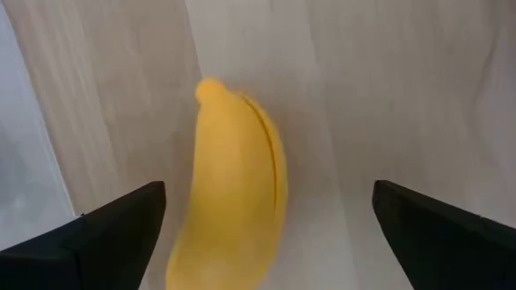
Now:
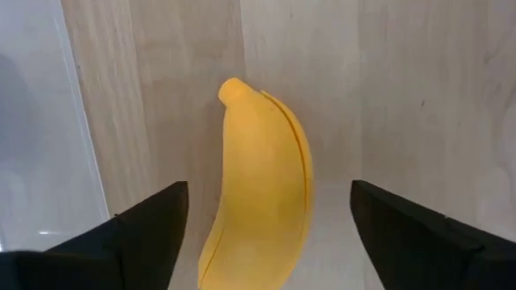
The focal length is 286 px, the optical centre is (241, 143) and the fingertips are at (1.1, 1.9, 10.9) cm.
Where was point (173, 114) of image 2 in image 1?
[140, 147]
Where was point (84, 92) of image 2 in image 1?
[52, 133]
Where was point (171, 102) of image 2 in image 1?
[138, 134]
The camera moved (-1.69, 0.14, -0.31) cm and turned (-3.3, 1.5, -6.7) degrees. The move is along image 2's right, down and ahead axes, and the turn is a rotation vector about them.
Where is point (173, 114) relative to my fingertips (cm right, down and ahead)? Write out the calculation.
Match in image 1: (140, 147)
Lens distortion: small
Corrected for the turn = (140, 147) rotated by (3.3, -1.5, 6.7) degrees = (132, 118)
Parallax in x = 132 - 173 = -41 px
Pixels from centre = 132 - 241 = -109 px
Depth = (focal length · move right - pixels from centre · move ahead) / parallax = (286 · (-1.69) - (-109) · (-0.31)) / (-41) = (-483.34 - 33.79) / (-41) = -517.13 / (-41) = 12.6 cm
Right of the camera = (x - centre x) · depth / focal length = (173 - 241) · 12.6 / 286 = -3.0 cm
Down from the camera = (y - centre y) · depth / focal length = (114 - 143) · 12.6 / 286 = -1.3 cm
Offset = (right, down, depth) - fingertips = (-3.0, -1.3, 12.6) - (1.1, 1.9, 10.9) = (-4.1, -3.2, 1.7) cm
Would closing now pinch that exact spot? no
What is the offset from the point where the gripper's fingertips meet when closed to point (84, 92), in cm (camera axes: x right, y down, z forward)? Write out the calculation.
Match in image 1: (52, 133)
Lens distortion: small
Corrected for the turn = (52, 133) rotated by (3.3, -1.5, 6.7) degrees = (43, 93)
Parallax in x = 43 - 84 = -41 px
Pixels from centre = 43 - 241 = -198 px
Depth = (focal length · move right - pixels from centre · move ahead) / parallax = (286 · (-1.69) - (-198) · (-0.31)) / (-41) = (-483.34 - 61.38) / (-41) = -544.72 / (-41) = 13.3 cm
Right of the camera = (x - centre x) · depth / focal length = (84 - 241) · 13.3 / 286 = -7.3 cm
Down from the camera = (y - centre y) · depth / focal length = (92 - 143) · 13.3 / 286 = -2.4 cm
Offset = (right, down, depth) - fingertips = (-7.3, -2.4, 13.3) - (1.1, 1.9, 10.9) = (-8.4, -4.3, 2.4) cm
Would closing now pinch that exact spot? no
